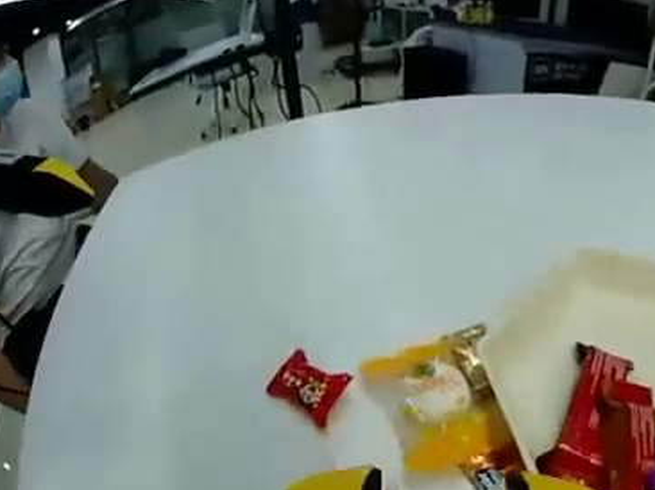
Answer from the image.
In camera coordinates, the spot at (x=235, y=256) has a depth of 31.8 cm.
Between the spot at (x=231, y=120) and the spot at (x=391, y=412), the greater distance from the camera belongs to the spot at (x=231, y=120).
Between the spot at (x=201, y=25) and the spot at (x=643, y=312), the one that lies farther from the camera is the spot at (x=201, y=25).
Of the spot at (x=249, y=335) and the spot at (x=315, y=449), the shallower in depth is the spot at (x=315, y=449).
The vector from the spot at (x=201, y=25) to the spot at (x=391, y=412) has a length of 464.6 cm.
